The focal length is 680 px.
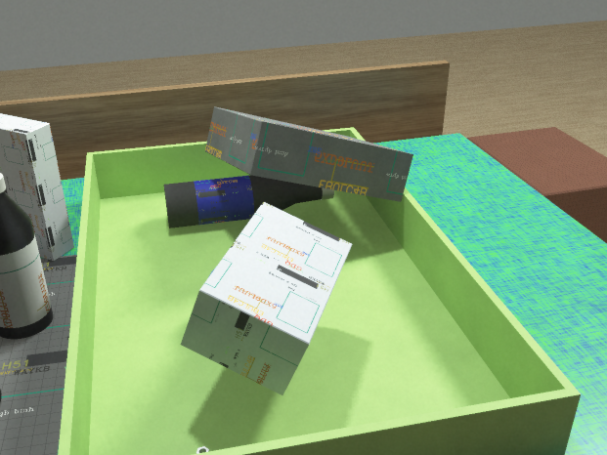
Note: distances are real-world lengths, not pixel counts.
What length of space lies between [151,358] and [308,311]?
203 millimetres

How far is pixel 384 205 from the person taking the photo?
922 millimetres

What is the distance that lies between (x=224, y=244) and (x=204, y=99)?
14.55 inches

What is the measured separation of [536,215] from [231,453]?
0.629m

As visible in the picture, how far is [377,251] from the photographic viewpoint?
86.5 cm

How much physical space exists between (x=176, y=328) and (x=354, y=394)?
0.211 metres

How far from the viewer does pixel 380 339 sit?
2.332ft

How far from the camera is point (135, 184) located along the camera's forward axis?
0.997m

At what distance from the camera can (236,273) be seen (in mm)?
579

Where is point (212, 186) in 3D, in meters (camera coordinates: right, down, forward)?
(-0.121, -0.055, 0.900)

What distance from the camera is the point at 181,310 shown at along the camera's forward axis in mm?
755

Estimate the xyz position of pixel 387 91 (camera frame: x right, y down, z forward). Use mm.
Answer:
(153, -249, 1241)

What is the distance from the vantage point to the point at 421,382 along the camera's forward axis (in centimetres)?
65.4

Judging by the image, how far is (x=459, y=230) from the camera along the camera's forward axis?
3.006 feet

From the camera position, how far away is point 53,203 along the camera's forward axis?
2.711 ft

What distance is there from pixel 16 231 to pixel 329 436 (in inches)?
14.89

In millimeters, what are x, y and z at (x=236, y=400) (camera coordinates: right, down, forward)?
(-63, 163, 631)
